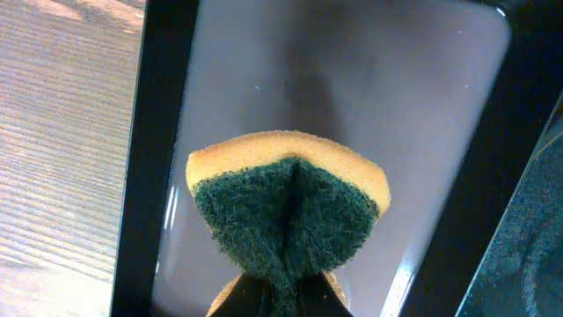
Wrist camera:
Checking pixel [2, 193] against pixel [331, 162], the farther from the camera turns out to be pixel [2, 193].
Of pixel [537, 294] and pixel [284, 142], the more remote from the camera is pixel [537, 294].
In camera coordinates, pixel [184, 173] has a depth of 183 mm.
Relative to the camera, pixel [479, 102] sits at a depth of 162 mm.
